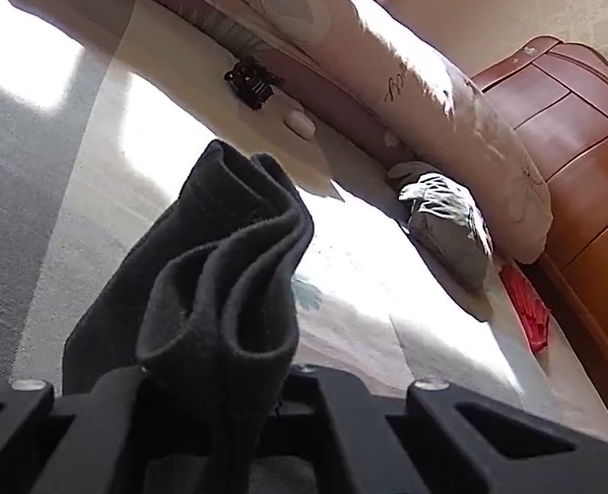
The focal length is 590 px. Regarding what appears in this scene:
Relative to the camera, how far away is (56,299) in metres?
0.29

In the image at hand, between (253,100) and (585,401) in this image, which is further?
(585,401)

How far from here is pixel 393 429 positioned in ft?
0.30

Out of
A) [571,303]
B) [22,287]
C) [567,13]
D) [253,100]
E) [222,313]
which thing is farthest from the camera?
[567,13]

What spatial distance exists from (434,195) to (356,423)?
0.82m

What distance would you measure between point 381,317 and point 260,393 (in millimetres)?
501

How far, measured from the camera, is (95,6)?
0.66 meters

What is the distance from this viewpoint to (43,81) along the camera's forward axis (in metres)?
0.44

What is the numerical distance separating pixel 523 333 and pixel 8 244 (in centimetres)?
87.1

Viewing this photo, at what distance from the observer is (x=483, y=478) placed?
6.8 centimetres

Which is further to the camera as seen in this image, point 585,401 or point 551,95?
point 551,95

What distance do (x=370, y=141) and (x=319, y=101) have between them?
12.8 centimetres

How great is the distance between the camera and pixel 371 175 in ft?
3.25

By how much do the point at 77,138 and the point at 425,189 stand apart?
1.952ft

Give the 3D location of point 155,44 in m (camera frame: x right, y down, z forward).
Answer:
(-0.186, -0.257, 0.704)

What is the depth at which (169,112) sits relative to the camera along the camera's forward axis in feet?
1.89

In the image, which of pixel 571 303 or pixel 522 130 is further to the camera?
pixel 522 130

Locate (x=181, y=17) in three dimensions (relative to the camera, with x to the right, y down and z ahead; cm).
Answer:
(-19.2, -37.0, 88.6)

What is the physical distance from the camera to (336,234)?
2.177 ft

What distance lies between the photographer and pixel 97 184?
1.279 ft

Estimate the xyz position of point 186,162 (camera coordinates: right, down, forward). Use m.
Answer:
(-0.105, -0.076, 0.520)

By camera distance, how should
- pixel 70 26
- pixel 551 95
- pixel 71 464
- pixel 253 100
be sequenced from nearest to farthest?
pixel 71 464, pixel 70 26, pixel 253 100, pixel 551 95

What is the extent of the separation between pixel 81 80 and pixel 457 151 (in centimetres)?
78.7
